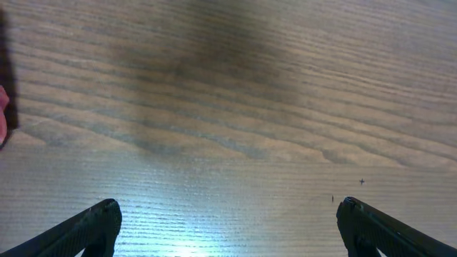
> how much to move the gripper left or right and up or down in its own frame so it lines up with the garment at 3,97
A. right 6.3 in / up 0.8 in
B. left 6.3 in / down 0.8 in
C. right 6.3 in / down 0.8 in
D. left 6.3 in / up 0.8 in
D.
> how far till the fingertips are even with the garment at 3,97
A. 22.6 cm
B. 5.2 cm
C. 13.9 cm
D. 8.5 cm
D.
